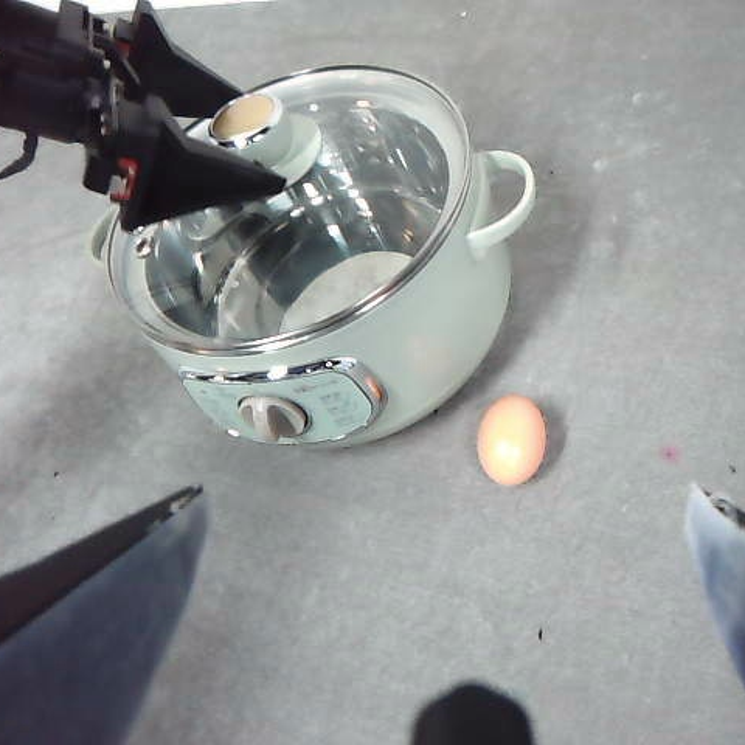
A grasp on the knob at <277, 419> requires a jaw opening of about 3.9 cm.
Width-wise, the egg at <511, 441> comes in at 4.2 cm.
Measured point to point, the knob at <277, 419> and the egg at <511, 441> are 13.9 cm apart.
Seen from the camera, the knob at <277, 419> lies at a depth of 41.2 cm.
